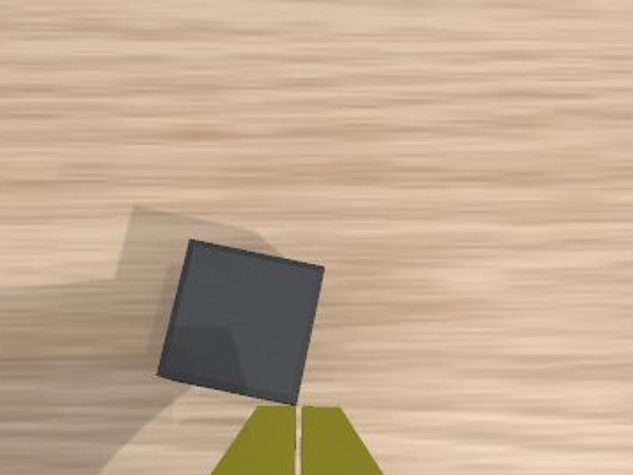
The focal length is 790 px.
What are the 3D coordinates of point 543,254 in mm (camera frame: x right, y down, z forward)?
(41, 3, 140)

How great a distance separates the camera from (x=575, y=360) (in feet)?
0.447

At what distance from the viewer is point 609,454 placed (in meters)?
0.133

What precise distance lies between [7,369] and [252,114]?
6.1 centimetres

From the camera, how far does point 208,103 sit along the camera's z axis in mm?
145

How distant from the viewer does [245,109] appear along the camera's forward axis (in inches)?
5.70

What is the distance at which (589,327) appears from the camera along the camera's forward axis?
13.8cm

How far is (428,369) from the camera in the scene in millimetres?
135

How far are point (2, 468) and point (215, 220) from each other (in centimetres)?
5.4

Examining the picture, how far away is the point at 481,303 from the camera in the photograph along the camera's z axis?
13.8 cm

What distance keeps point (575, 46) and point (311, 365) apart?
0.256ft

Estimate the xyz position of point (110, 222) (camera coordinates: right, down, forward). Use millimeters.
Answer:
(-36, -3, 139)

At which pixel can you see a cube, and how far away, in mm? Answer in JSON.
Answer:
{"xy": [242, 323], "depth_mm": 115}

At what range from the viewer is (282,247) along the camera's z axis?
0.457 feet
